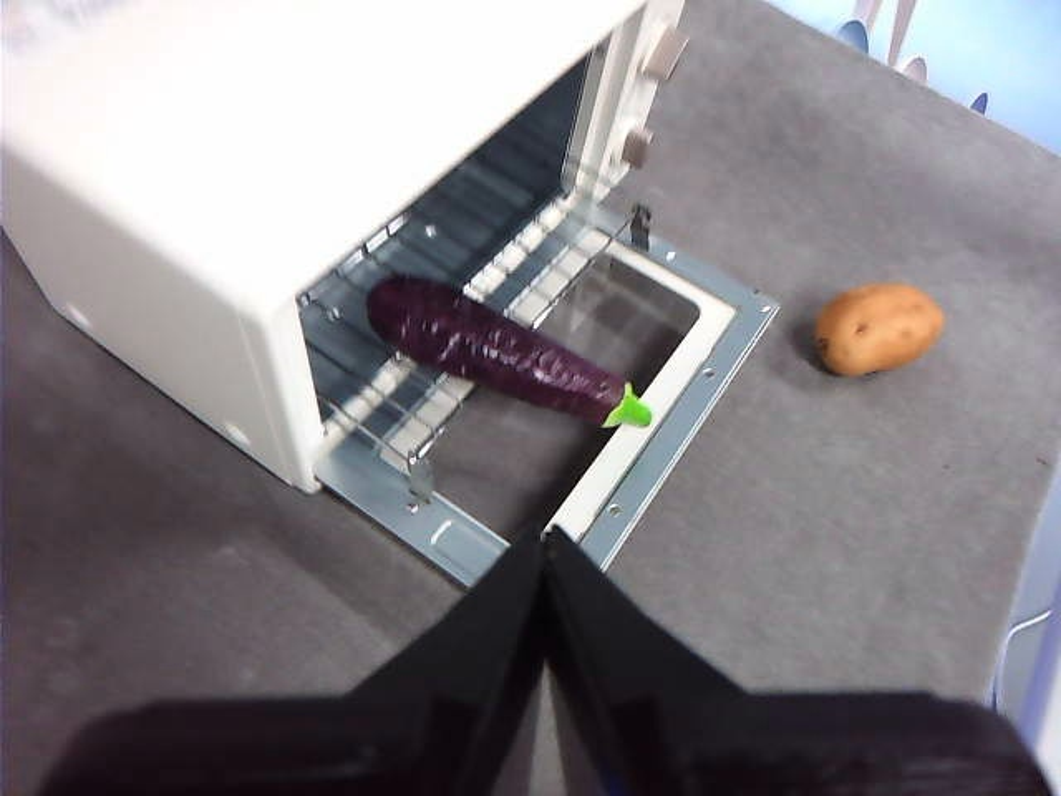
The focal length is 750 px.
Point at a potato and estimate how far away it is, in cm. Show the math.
Position in the image: (876, 327)
Edges: (817, 342), (942, 311)
Size in pixels = √((942 - 817)² + (342 - 311)²) = 129 px
Actual size ≈ 9.0 cm
Depth = focal length · actual size / size in pixels = 750 · 9.0 / 129 = 52.3 cm
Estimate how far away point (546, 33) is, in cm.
37.9
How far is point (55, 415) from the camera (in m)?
0.454
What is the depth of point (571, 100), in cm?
48.5
